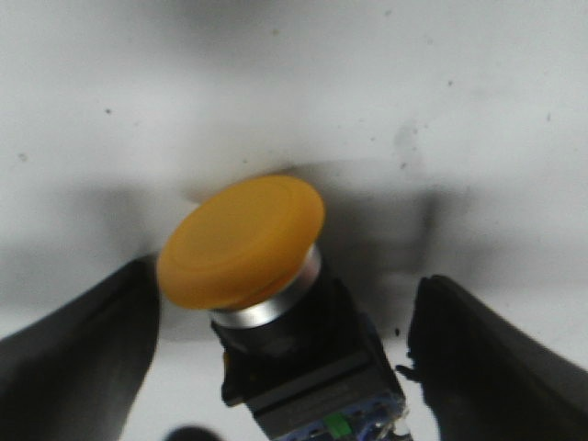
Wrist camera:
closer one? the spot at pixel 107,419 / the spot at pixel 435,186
The spot at pixel 107,419
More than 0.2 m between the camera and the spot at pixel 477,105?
No
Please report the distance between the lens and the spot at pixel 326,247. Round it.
About 0.12 m
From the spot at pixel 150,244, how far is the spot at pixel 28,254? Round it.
About 0.03 m
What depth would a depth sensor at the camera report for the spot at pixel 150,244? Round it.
About 0.11 m
